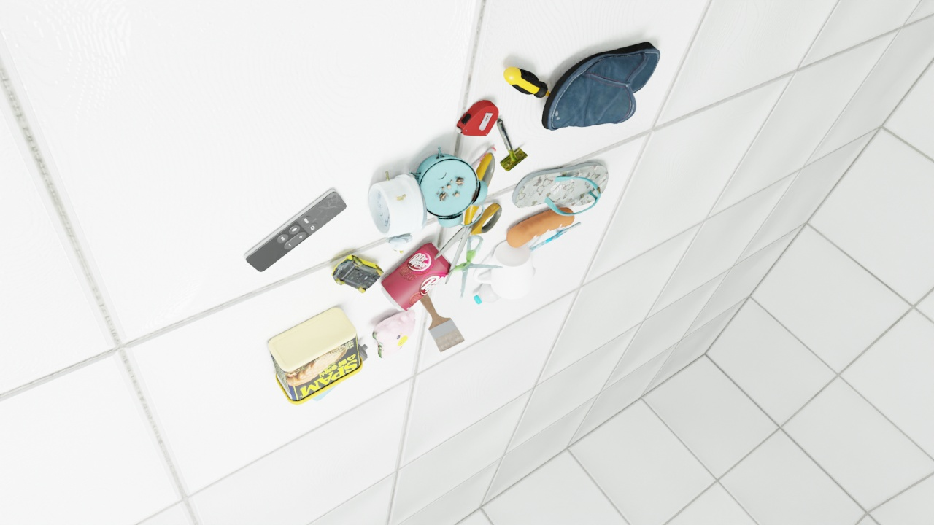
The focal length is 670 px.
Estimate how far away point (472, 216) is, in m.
1.057
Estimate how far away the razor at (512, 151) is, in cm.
101.9
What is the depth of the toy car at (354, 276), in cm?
101.0
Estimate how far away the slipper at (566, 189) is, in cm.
122.6
